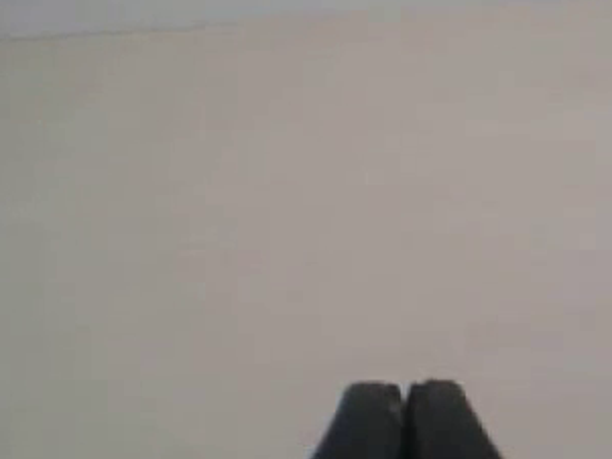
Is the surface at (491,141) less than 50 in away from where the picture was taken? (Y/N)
Y
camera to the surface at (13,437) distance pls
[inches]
about 15.0 in
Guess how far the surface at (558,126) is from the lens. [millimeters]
about 541 mm
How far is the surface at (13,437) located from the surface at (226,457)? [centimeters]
about 8.0 cm
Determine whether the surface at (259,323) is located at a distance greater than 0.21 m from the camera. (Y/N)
Y
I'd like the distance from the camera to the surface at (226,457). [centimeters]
about 36.3 cm
